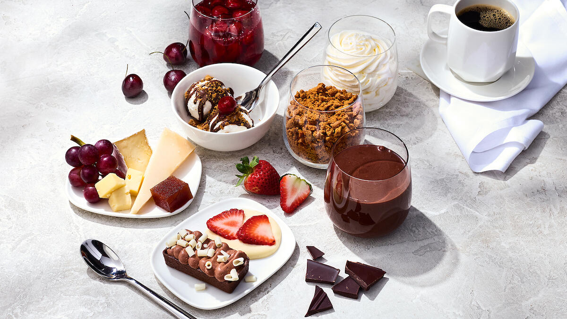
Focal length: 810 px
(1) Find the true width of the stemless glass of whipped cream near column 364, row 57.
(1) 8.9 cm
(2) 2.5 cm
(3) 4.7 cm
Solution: 1
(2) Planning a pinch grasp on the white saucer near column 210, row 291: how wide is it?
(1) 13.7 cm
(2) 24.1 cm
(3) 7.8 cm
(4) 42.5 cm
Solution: 1
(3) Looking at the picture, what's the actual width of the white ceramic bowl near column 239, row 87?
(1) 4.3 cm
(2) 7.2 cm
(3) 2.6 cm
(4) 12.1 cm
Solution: 4
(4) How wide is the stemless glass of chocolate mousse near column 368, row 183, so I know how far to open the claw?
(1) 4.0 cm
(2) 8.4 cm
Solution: 2
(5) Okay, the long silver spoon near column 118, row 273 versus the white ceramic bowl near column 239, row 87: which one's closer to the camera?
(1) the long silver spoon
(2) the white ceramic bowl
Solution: 1
